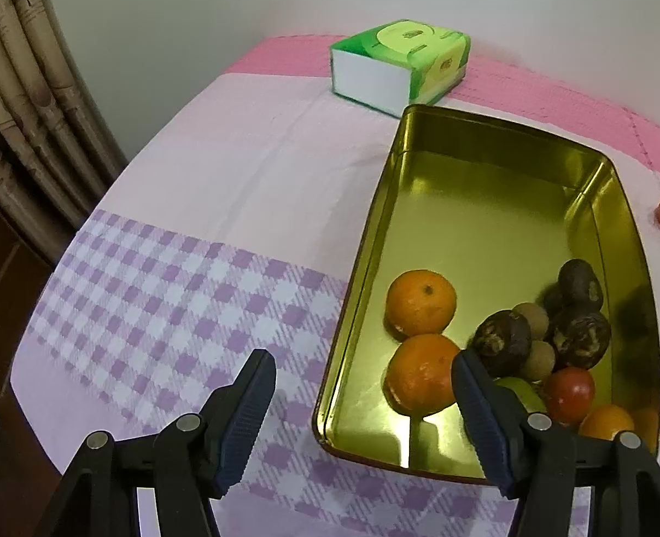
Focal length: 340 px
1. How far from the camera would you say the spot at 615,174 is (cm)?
~17.9 centimetres
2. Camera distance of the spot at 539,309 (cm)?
~16.5 centimetres
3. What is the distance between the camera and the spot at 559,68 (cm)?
~33.4 centimetres
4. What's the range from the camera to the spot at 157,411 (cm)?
~17.6 centimetres
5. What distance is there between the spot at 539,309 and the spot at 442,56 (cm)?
~25.0 centimetres
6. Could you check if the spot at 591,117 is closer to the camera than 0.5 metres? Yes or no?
yes
